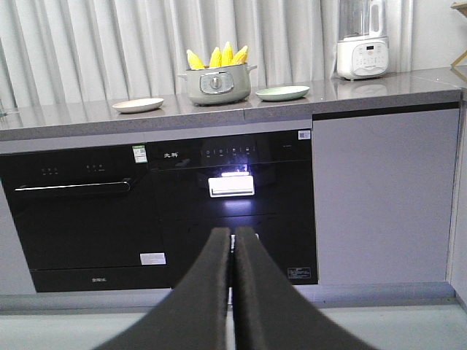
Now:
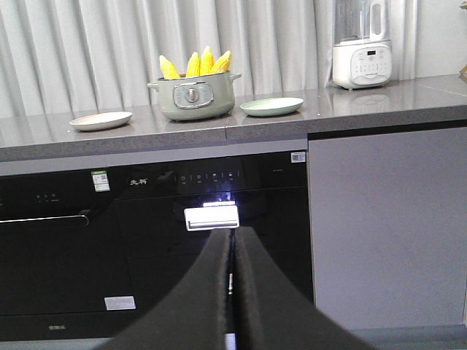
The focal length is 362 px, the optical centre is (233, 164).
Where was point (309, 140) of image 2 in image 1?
[313, 120]
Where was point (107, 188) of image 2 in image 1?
[145, 160]
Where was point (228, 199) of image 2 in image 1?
[245, 170]
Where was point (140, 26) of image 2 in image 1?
[168, 25]
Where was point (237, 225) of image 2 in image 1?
[252, 193]
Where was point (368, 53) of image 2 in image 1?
[367, 48]
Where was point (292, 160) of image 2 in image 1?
[299, 137]
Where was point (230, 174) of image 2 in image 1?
[247, 149]
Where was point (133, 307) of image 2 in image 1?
[164, 262]
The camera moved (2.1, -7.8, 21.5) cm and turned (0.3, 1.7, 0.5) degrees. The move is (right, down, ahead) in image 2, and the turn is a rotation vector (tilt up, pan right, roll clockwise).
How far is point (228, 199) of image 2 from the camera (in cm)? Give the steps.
In image 1: (245, 170)
Lens distortion: small
Without the rotation = (245, 170) rotated by (-0.3, -1.7, -0.5) degrees = (234, 172)
Parallax in y = 172 − 199 = -27 px
Pixels from centre = 172 − 164 = 8 px
Depth = (focal length × move down − pixels from centre × move ahead) / parallax = (362 × (-7.8) − 8 × 21.5) / (-27) = (-2823.6 − 172) / (-27) = -2995.6 / (-27) = 110.9 cm
